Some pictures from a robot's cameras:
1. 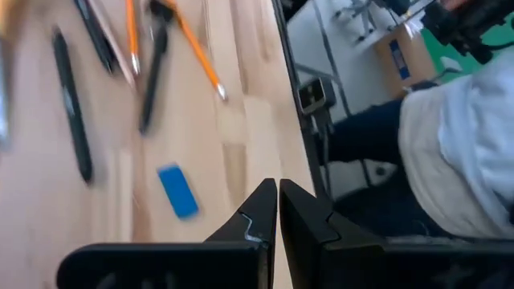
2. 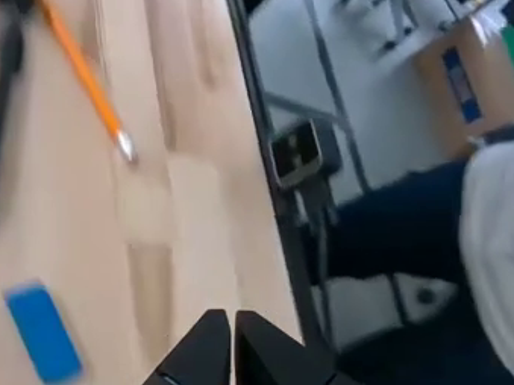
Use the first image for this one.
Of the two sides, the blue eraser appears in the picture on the left.
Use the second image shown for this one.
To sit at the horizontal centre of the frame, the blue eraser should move right.
